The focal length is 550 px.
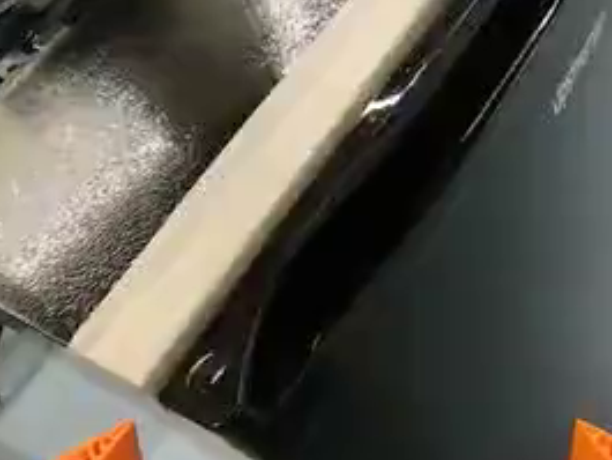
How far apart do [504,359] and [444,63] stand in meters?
0.142

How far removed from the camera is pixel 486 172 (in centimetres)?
21.5

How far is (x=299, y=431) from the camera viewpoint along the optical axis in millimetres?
162

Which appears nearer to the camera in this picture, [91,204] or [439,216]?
[439,216]

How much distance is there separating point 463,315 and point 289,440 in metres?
0.099

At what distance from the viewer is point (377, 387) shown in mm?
188

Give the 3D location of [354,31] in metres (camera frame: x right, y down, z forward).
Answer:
(0.023, -0.087, 0.259)

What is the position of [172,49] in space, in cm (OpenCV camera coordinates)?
(-7.8, -10.5, 35.7)

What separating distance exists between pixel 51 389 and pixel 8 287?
1.495 metres

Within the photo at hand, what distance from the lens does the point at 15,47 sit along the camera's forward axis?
415.4 cm

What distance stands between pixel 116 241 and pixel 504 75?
16.9 centimetres

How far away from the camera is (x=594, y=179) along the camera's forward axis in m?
0.313

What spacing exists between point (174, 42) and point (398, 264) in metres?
0.242

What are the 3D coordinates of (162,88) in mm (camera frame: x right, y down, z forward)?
(-76, -74, 322)

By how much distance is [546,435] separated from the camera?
1.090 ft

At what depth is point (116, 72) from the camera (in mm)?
378

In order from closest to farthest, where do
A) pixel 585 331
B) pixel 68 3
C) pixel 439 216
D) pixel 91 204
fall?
pixel 439 216, pixel 91 204, pixel 585 331, pixel 68 3

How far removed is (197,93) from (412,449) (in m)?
0.203

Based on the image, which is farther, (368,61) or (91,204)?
(91,204)

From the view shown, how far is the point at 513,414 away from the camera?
284 mm

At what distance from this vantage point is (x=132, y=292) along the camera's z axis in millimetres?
202

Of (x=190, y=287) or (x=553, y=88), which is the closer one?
(x=190, y=287)

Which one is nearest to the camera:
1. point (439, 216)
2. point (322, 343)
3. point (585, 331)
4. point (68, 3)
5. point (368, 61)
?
point (322, 343)
